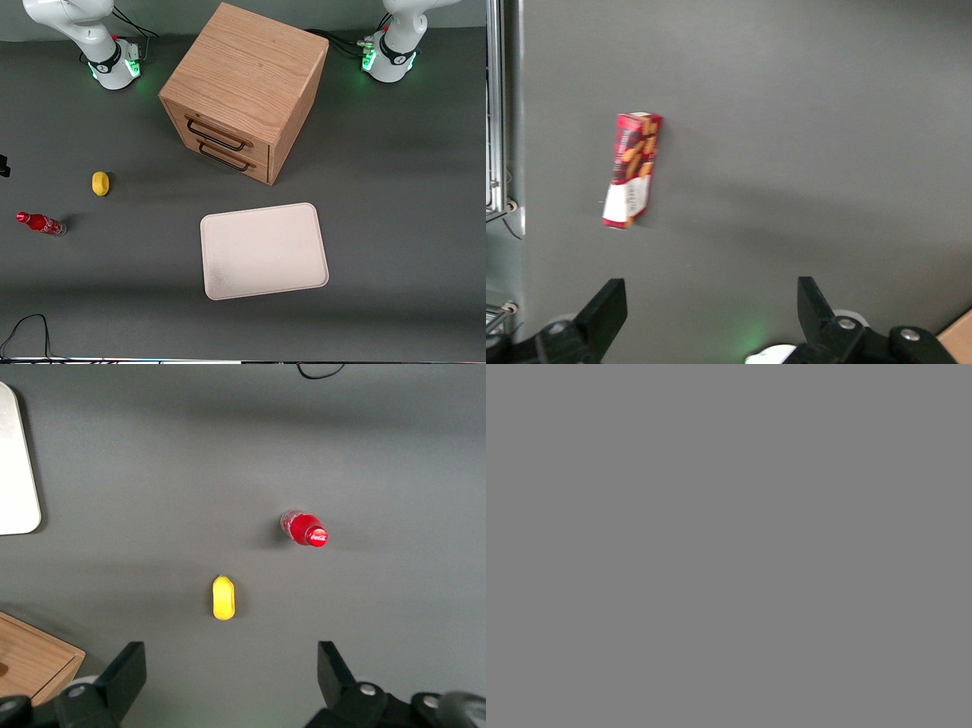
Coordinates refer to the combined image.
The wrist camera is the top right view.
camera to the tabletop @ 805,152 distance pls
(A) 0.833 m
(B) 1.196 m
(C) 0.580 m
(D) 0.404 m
C
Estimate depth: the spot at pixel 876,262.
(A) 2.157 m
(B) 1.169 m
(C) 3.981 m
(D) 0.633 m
D
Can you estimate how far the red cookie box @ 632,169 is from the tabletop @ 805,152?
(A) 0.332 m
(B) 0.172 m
A
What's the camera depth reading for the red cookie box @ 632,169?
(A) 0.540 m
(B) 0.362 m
A
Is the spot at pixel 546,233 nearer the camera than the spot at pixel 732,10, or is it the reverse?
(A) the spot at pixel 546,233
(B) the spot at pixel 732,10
B
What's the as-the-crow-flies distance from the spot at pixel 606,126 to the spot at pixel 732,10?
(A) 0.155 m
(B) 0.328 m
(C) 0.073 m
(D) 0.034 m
B
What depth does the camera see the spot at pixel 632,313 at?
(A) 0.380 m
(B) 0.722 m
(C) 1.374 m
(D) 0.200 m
B
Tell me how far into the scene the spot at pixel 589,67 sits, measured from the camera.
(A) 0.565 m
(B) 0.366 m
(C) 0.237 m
A
